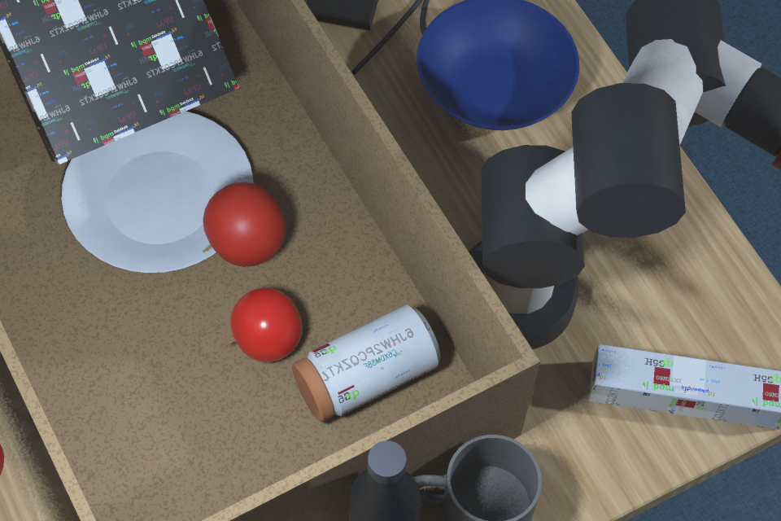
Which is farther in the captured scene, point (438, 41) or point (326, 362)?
point (438, 41)

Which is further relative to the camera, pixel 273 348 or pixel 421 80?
pixel 421 80

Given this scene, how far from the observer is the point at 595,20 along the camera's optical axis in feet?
8.592

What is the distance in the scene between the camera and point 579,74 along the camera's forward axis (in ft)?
5.345

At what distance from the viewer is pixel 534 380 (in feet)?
4.305

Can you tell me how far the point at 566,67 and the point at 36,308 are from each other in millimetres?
606

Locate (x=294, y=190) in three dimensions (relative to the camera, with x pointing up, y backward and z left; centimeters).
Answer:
(7.2, -154.8, 9.9)

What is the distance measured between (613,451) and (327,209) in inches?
14.97

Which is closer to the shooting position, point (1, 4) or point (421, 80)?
point (1, 4)

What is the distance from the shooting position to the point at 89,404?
1.431m

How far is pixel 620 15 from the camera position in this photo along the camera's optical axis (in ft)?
8.615

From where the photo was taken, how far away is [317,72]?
148.3 cm

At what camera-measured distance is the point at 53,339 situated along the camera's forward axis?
4.799 feet

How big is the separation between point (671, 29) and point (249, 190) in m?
0.423

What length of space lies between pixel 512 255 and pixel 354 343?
0.596 feet

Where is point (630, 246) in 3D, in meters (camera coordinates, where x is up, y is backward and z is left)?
(0.015, -1.529, -0.245)

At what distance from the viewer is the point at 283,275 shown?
1.501m
